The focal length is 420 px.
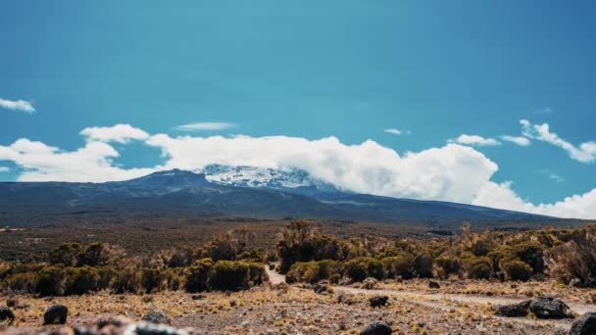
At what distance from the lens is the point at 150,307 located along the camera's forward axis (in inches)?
875

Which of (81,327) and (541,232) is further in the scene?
(541,232)

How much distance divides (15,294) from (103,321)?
99.7 ft

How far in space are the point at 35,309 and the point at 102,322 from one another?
21144mm

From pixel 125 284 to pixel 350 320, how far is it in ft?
68.4

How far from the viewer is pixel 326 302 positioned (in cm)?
2256

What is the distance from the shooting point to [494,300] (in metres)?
23.0

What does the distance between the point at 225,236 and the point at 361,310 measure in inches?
1411

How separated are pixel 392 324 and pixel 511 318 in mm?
4942

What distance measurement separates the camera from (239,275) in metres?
32.9

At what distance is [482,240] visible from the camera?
44250 millimetres

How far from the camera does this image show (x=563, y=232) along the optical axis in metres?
44.2

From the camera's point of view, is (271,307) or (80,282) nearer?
(271,307)

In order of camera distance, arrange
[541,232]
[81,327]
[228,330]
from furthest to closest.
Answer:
[541,232]
[228,330]
[81,327]

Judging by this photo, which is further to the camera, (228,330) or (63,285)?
(63,285)

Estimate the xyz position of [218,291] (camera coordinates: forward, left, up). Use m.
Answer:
(31.36, 6.01, -9.33)

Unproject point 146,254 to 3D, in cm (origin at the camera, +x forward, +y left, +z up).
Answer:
(5641, 2049, -1174)

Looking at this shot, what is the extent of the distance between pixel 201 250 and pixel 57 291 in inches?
788

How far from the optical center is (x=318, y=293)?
89.3 ft

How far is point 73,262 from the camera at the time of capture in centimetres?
3984

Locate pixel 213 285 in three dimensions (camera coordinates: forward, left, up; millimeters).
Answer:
(32312, 6571, -9154)

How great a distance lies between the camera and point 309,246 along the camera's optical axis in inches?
1885

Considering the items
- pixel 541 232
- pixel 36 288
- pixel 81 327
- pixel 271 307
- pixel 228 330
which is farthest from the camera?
pixel 541 232
